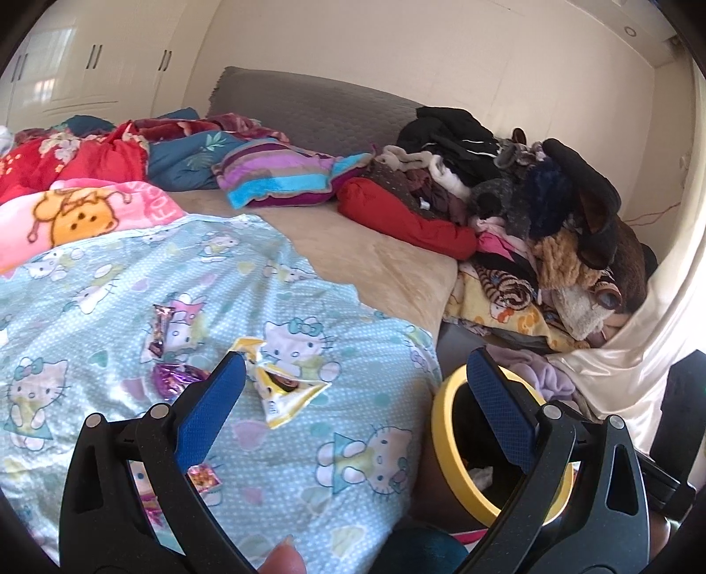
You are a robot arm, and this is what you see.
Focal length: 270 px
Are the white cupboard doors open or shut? shut
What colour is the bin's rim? The bin's rim is yellow.
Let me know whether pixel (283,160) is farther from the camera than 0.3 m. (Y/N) Y.
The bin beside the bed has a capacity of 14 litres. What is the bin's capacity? The bin's capacity is 14 litres.
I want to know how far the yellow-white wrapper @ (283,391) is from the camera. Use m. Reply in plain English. The distance between the lens and the yellow-white wrapper @ (283,391) is 0.248 m.
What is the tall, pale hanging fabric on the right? a curtain
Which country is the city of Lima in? Peru
